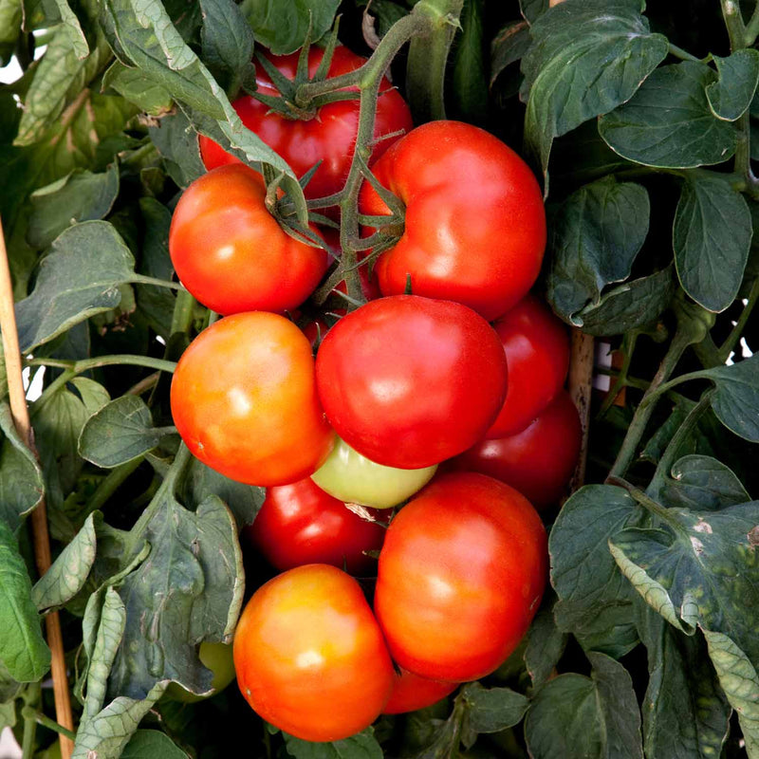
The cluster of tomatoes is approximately 0.161m in width.
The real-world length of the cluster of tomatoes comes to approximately 0.265m.
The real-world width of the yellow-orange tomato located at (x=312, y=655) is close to 0.062m.
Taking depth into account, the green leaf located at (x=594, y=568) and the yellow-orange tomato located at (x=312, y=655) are 0.120m apart.
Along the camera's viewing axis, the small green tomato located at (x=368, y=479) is 0.539m out.
